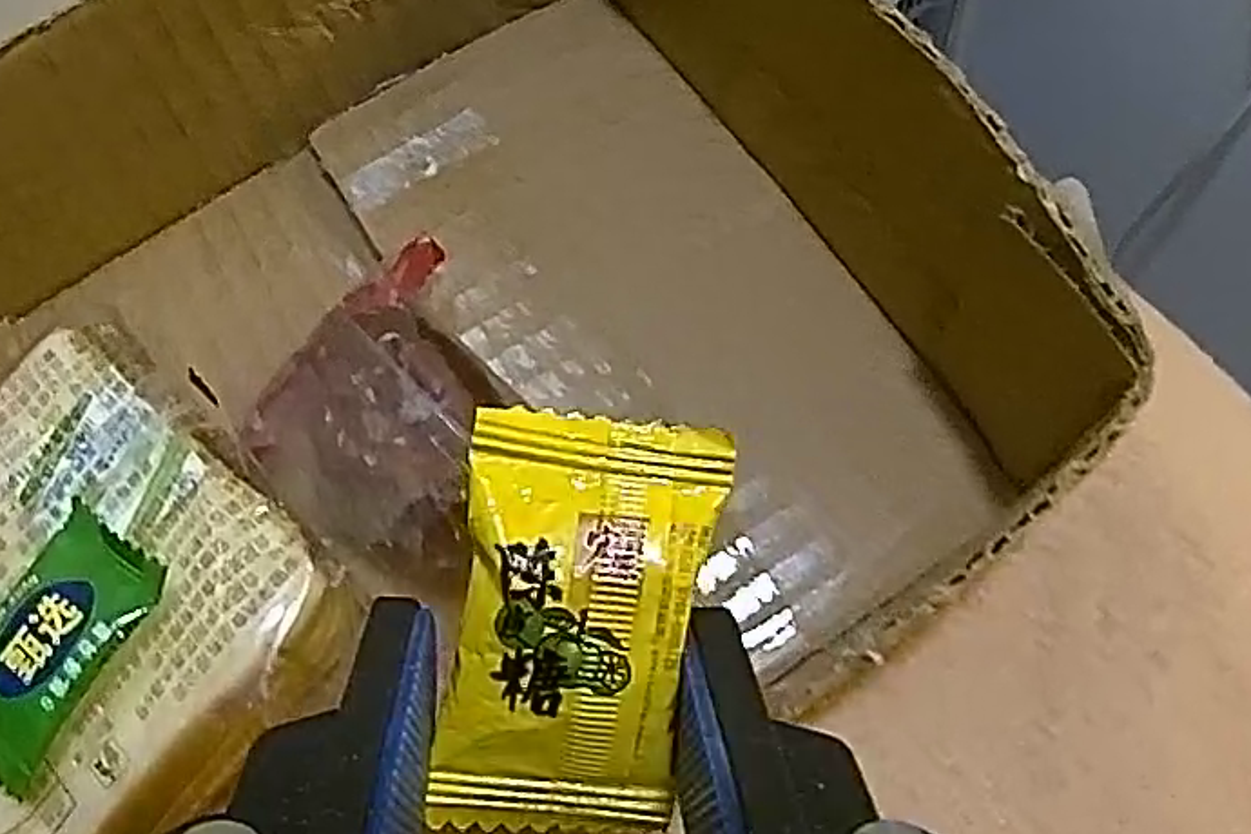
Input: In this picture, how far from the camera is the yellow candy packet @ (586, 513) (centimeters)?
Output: 11.4 cm
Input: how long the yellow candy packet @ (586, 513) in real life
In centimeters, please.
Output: 4.4 cm
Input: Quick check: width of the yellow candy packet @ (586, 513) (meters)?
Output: 0.023 m
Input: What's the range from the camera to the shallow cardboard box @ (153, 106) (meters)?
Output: 0.220 m
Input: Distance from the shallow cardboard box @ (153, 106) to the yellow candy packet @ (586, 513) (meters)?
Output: 0.152 m
